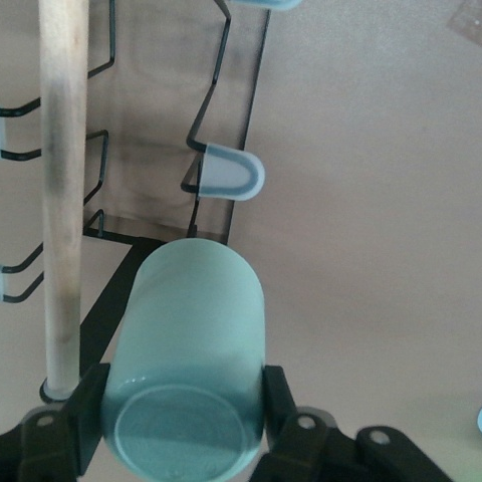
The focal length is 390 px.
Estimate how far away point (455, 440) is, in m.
0.405
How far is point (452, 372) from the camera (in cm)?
36.7
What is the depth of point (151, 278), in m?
0.179
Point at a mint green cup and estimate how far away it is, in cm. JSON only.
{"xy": [183, 419], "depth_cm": 12.7}
